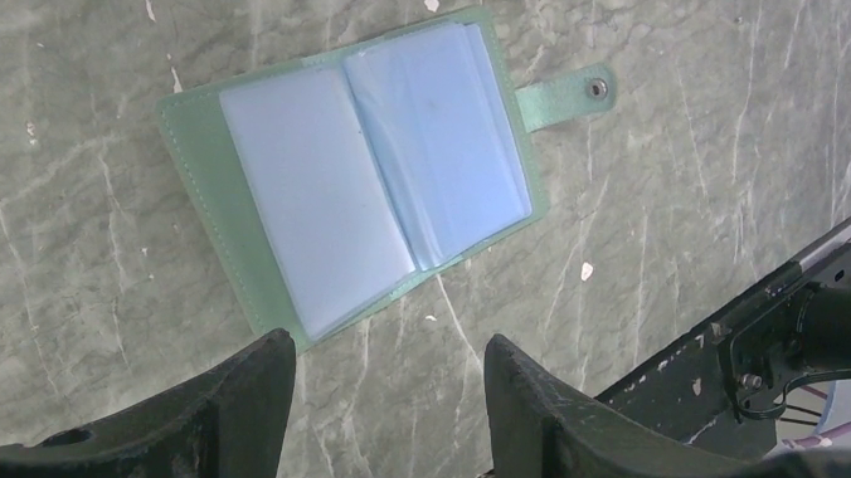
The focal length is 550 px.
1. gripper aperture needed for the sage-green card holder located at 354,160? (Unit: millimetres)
Around 102 millimetres, I'd say.
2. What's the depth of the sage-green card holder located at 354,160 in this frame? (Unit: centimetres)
21 centimetres from the camera.
